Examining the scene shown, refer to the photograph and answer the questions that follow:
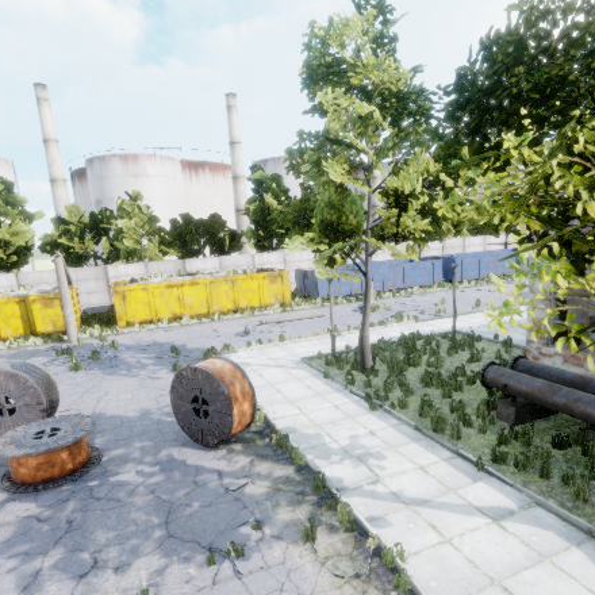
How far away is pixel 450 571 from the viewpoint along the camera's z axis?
19.5ft

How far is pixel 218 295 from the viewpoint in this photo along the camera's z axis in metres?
29.6

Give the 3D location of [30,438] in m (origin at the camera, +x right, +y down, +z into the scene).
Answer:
(-6.01, 3.21, 9.67)

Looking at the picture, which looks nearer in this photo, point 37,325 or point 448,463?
point 448,463

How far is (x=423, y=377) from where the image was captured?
13.7 meters

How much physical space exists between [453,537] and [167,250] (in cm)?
3331

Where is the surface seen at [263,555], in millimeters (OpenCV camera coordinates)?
(-546, 4129, 6596)

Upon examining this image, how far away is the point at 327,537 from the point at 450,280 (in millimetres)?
34028

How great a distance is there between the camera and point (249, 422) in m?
10.6

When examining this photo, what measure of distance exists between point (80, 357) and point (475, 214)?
65.9 feet

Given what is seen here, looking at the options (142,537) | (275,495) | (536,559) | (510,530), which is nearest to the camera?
(536,559)

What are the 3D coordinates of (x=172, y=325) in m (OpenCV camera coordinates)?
(-7.75, 1.82, 27.10)

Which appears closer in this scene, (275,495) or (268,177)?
(275,495)

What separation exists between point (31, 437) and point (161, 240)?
91.8ft

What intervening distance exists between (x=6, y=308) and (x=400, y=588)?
2676cm

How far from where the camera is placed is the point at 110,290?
33755 mm

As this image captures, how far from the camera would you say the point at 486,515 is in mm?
7110

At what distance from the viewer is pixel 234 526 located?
24.0 feet

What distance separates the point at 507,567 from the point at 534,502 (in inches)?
72.2

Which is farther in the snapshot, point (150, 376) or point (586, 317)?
point (150, 376)

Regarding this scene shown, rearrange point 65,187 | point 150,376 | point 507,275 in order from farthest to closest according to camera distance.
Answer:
point 65,187, point 507,275, point 150,376

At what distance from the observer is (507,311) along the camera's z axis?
18.2 ft

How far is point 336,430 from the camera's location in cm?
1085
